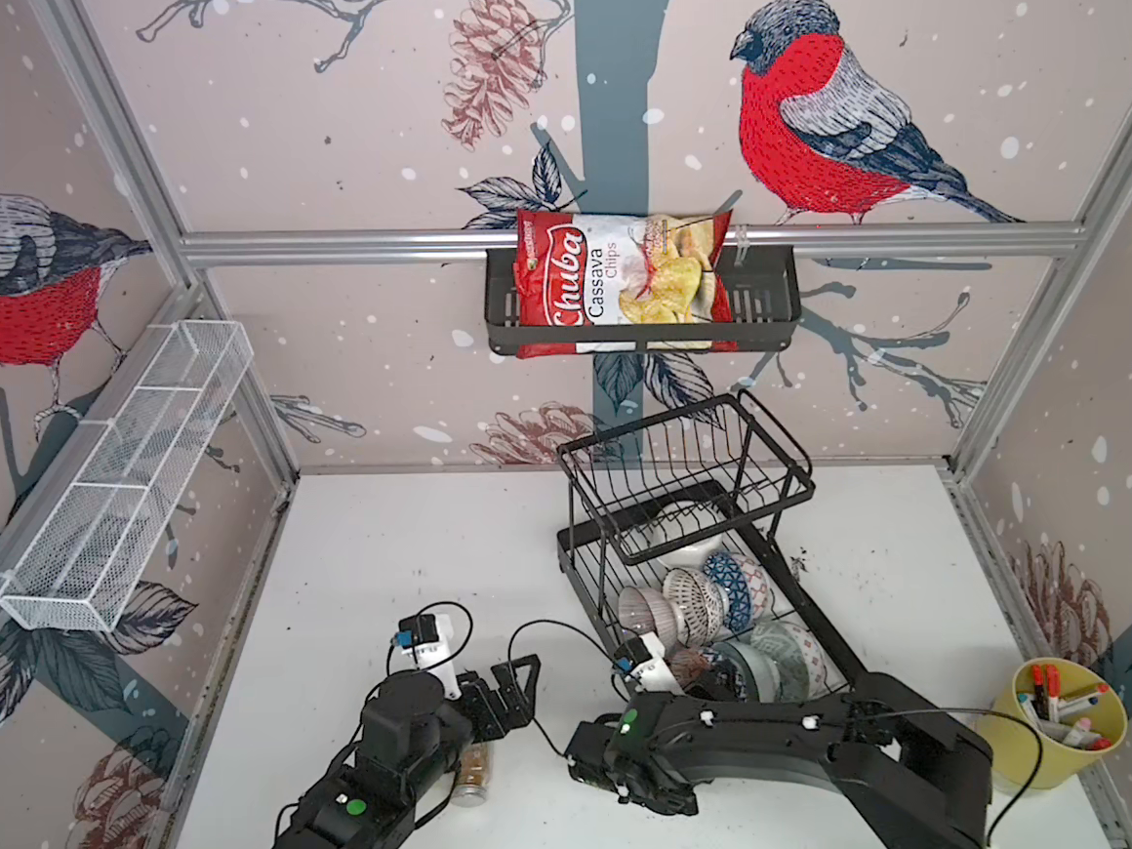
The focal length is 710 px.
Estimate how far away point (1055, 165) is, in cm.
89.7
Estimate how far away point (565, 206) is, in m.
0.94
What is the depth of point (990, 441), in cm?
119.9
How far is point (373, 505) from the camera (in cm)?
121.2
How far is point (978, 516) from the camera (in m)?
1.22
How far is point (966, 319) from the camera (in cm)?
106.1
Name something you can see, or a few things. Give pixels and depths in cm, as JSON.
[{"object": "red cassava chips bag", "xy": [573, 268], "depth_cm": 88.9}]
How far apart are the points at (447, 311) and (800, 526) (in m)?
0.64
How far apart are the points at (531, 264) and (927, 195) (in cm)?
52.6
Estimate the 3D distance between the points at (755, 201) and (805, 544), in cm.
50.9
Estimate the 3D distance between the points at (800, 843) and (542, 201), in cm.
86.8
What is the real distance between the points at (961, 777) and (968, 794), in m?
0.01
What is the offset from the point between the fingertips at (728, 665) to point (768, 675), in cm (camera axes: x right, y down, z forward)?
5.8, 2.1, 4.1
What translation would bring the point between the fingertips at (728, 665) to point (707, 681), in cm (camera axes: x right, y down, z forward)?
-4.1, -0.1, -9.3
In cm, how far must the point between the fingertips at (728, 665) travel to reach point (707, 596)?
11.2
